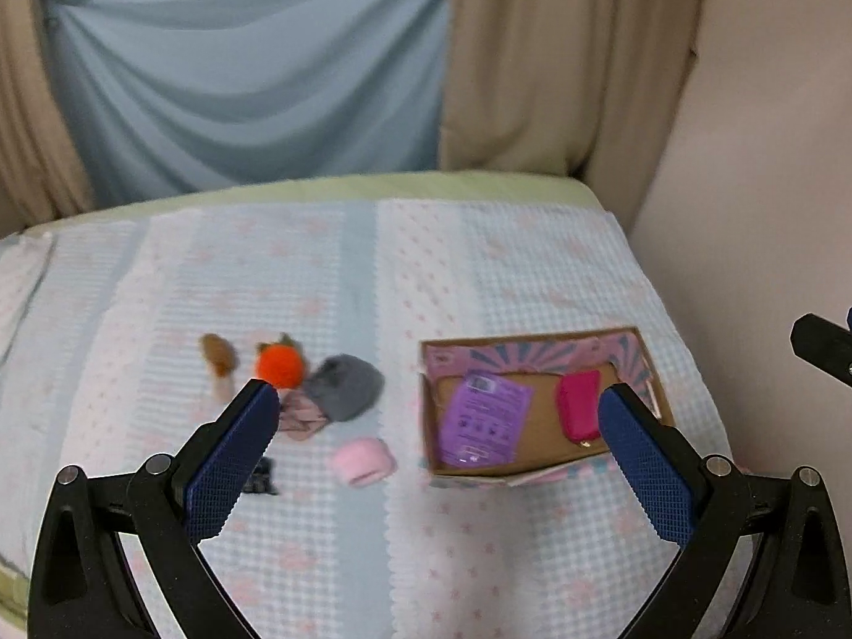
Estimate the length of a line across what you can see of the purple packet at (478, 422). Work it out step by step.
Real size ≈ 11.0 cm
Edge pixels: (444, 412), (520, 434)
Size in the image = √((520 − 444)² + (434 − 412)²) = 79 px
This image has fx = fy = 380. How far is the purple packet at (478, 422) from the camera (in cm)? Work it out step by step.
Depth = focal length × real size ÷ size in the image = 380 × 11.0 ÷ 79 = 52.9 cm
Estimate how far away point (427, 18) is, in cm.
71.7
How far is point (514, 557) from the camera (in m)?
0.392
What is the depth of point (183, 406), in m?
0.491
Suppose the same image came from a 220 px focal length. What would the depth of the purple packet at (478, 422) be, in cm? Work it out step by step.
Depth = focal length × real size ÷ size in the image = 220 × 11.0 ÷ 79 = 30.6 cm
